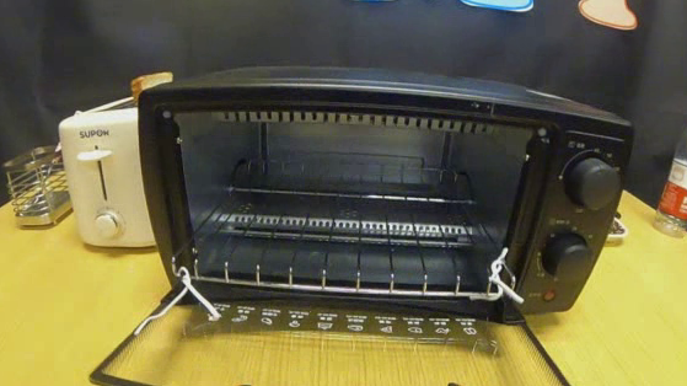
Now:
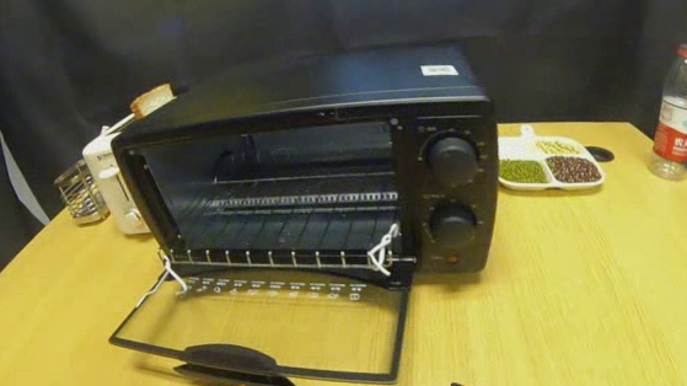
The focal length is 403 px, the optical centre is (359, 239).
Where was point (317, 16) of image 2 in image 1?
[336, 38]
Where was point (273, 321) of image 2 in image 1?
[335, 373]
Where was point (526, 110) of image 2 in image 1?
hidden
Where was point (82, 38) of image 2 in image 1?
[73, 14]
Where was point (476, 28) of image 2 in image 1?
[492, 78]
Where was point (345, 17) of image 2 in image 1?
[365, 45]
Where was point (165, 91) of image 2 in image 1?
[167, 78]
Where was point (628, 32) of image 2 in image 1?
[624, 99]
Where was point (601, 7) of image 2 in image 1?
[608, 72]
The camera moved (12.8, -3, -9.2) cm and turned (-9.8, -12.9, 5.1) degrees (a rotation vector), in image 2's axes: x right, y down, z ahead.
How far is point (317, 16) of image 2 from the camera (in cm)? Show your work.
Match in image 1: (336, 38)
Lens distortion: too large to triangulate
Depth by eye ≈ 60.8 cm
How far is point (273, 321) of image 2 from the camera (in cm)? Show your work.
Match in image 1: (335, 373)
Lens distortion: too large to triangulate
Depth by eye ≈ 35.5 cm
